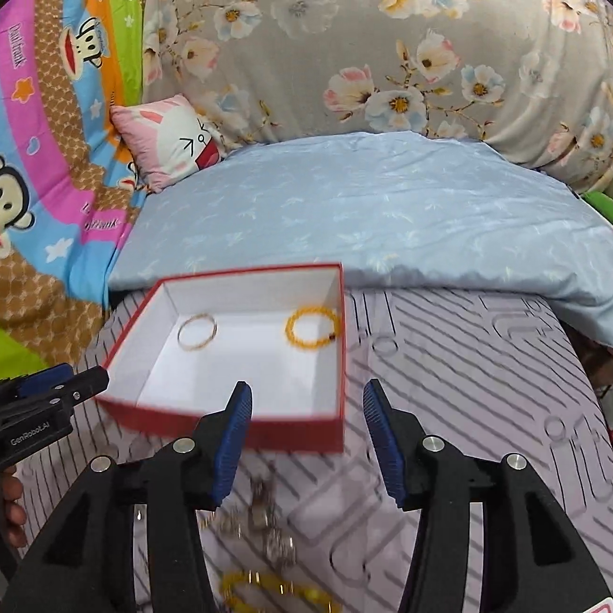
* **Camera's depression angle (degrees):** 41 deg
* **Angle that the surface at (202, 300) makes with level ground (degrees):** 85 deg
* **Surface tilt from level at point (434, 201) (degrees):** 1 deg
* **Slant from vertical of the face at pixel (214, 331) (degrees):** 89 deg
